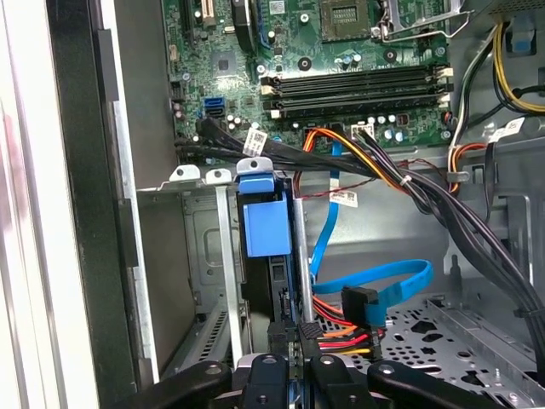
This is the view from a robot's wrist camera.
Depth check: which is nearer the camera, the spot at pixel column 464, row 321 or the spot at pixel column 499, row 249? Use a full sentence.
Comparing the spot at pixel column 464, row 321 with the spot at pixel column 499, row 249, the nearer to the camera is the spot at pixel column 499, row 249.
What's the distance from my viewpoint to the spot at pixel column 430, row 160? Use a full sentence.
The photo places the spot at pixel column 430, row 160 at a depth of 12.0 inches.
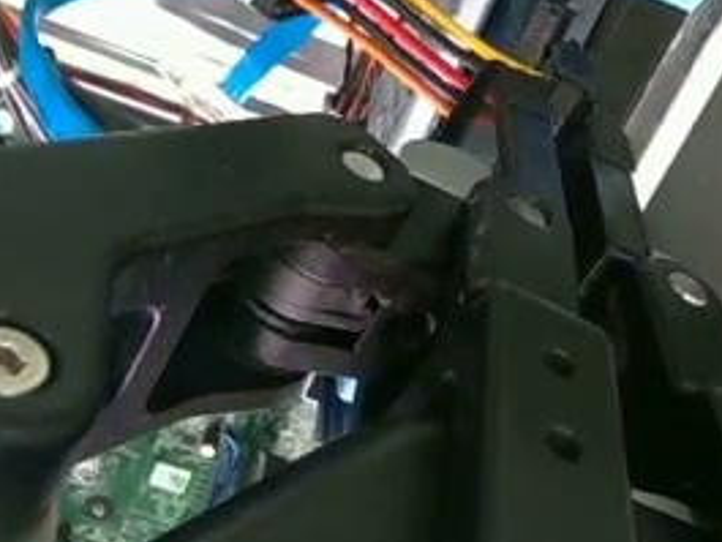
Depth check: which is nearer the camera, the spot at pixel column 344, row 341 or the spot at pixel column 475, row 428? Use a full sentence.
Comparing the spot at pixel column 344, row 341 with the spot at pixel column 475, row 428, the nearer to the camera is the spot at pixel column 475, row 428.
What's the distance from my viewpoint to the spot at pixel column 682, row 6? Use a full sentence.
The photo places the spot at pixel column 682, row 6 at a depth of 6.3 inches.
